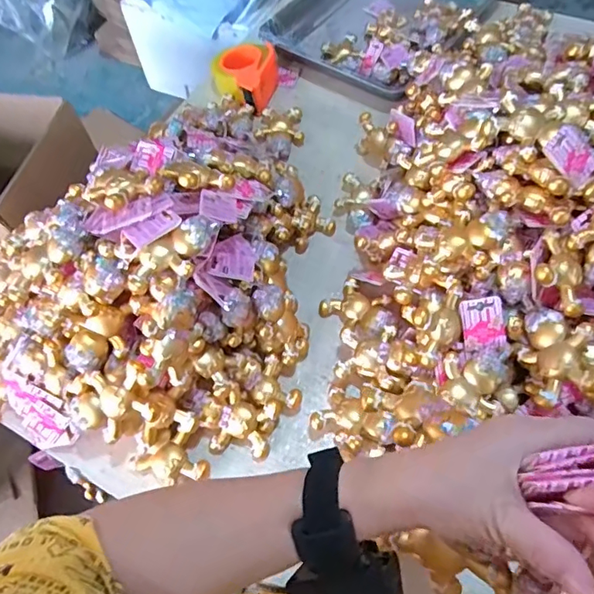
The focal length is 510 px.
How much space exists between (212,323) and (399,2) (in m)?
0.89

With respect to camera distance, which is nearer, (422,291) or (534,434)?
(534,434)

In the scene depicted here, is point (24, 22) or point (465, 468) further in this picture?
point (24, 22)

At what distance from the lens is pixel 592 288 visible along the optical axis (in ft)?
1.91

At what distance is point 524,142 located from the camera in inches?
23.73

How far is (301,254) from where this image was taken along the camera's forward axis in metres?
0.78

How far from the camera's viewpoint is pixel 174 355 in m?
0.56

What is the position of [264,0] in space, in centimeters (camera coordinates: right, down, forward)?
(-7.1, -65.6, 113.1)

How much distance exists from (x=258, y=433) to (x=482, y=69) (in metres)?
0.59

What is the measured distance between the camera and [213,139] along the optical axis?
33.58 inches

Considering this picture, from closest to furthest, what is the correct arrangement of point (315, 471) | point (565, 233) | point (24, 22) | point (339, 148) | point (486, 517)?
point (486, 517)
point (315, 471)
point (565, 233)
point (339, 148)
point (24, 22)

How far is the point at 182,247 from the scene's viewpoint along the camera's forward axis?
0.58 meters

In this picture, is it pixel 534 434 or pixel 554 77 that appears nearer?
pixel 534 434

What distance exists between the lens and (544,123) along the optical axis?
606mm

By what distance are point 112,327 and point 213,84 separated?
0.58m

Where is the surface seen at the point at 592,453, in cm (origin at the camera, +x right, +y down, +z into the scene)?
(15.5, 8.2, 26.9)

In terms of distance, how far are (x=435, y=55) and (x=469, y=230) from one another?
422mm

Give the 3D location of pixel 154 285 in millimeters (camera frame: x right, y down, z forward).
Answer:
(-163, -14, 585)

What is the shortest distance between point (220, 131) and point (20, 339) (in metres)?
0.48

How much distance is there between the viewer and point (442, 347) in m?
0.59

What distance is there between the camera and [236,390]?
0.64m

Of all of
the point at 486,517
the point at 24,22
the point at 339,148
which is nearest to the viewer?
the point at 486,517

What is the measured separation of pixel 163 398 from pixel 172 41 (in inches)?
37.36
